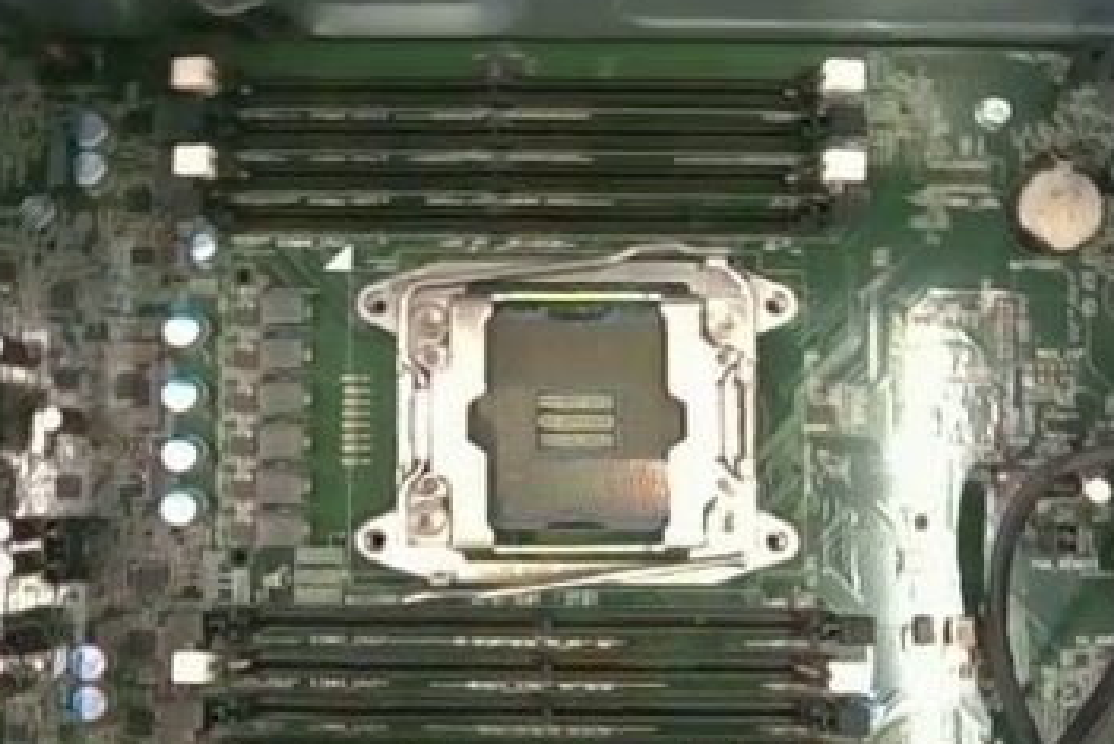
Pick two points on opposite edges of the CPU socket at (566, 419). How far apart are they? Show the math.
Actual size: about 8.3 cm
Edges: (400, 419), (754, 419)
Apparent size = 754 - 400 = 354 px
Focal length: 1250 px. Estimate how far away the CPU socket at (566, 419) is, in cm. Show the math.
Depth = focal length * actual size / apparent size = 1250 * 8.3 / 354 = 29.3 cm
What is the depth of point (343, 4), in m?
0.287
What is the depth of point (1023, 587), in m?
0.293
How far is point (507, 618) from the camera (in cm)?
29.2
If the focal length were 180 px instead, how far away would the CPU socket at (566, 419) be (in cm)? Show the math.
Depth = focal length * actual size / apparent size = 180 * 8.3 / 354 = 4.2 cm
